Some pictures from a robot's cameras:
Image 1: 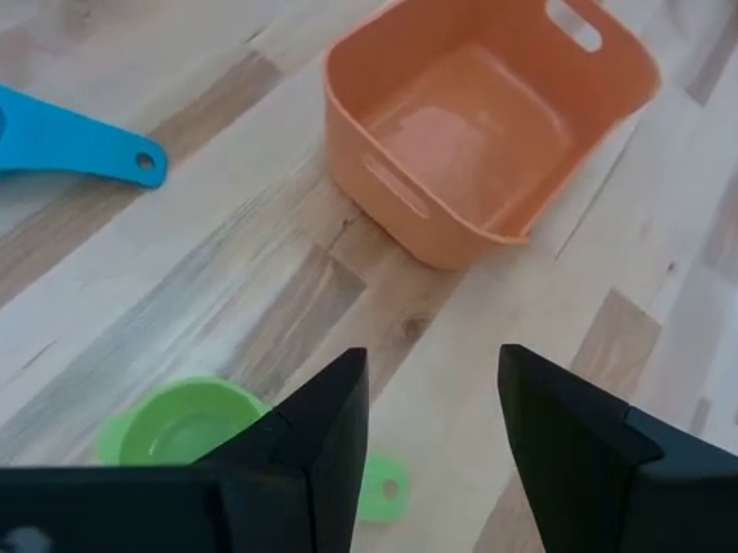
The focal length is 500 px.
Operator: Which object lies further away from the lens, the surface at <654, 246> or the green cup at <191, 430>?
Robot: The surface at <654, 246>
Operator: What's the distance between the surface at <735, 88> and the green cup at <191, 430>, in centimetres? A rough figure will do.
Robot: 57cm
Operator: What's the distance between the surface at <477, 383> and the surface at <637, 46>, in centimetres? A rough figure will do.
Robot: 25cm
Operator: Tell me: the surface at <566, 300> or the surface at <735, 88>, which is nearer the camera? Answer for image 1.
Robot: The surface at <566, 300>
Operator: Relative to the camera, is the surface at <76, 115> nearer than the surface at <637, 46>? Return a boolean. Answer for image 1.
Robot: True
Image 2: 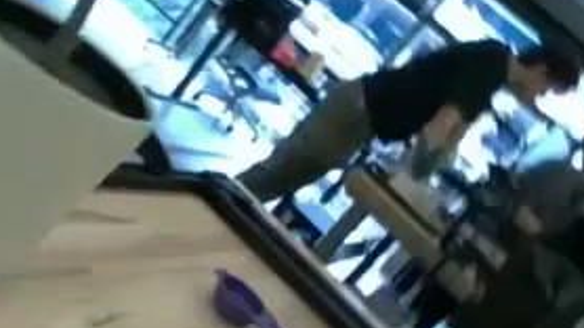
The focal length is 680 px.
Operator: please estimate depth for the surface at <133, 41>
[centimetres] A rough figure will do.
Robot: 460cm
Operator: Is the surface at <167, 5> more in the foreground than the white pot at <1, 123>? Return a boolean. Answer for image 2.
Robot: False
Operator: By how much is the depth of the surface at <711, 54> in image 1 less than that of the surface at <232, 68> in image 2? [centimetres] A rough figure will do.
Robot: 397cm
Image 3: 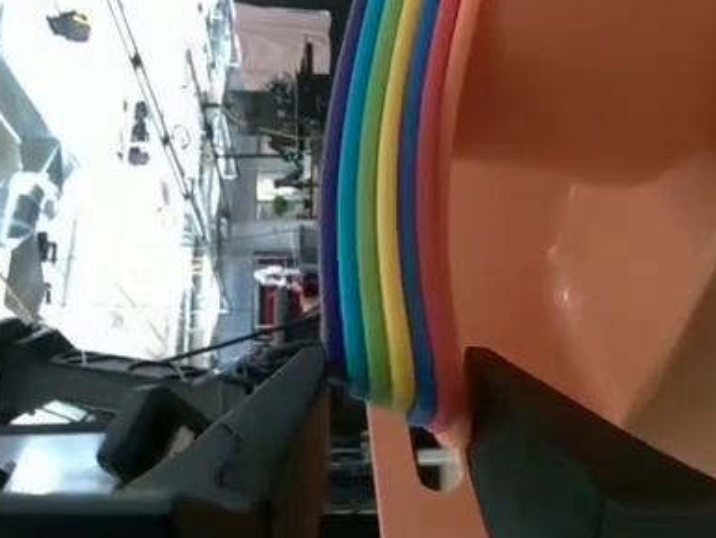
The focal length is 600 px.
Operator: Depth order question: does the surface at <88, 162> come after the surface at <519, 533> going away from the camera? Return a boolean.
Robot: True
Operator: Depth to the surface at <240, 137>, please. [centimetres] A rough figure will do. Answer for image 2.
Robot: 442cm
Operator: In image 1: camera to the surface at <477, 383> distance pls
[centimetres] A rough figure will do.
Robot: 29cm
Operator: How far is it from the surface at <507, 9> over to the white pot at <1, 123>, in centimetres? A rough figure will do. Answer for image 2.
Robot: 426cm
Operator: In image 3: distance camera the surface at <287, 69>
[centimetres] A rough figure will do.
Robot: 516cm
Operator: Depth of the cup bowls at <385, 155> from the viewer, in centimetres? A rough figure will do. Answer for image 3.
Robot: 10cm
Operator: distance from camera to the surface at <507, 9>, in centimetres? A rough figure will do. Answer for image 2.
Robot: 425cm
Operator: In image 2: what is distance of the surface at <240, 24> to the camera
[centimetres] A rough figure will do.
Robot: 434cm
